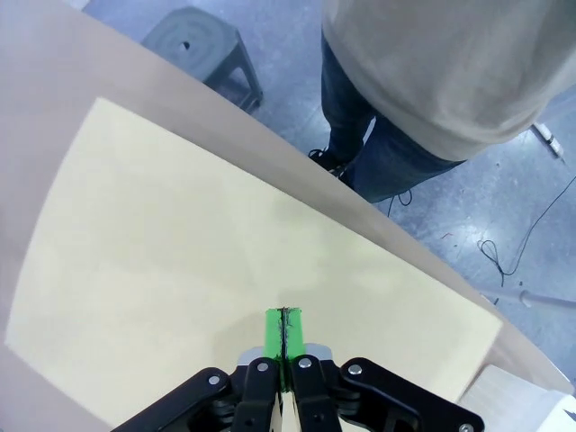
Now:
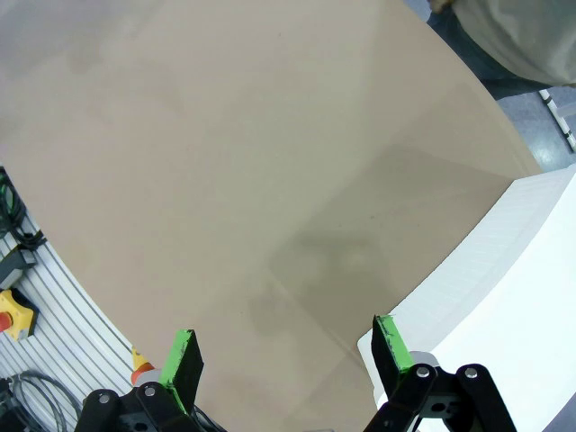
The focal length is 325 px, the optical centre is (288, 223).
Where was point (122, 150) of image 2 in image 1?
[67, 419]
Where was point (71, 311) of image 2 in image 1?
out of view
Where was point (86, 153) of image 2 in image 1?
[38, 415]
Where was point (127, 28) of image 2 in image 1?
[14, 281]
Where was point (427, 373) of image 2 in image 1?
on the gripper
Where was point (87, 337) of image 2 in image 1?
out of view
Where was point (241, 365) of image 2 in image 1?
out of view
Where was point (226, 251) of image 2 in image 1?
out of view
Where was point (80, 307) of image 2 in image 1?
out of view
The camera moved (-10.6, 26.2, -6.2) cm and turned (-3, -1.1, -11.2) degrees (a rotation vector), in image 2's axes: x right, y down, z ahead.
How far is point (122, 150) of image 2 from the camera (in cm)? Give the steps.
Same point in image 1: (67, 419)
Lens distortion: too large to triangulate
Depth by eye: about 36.2 cm
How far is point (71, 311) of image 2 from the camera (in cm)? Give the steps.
Same point in image 1: out of view, so can't triangulate
Depth by eye: about 49.5 cm
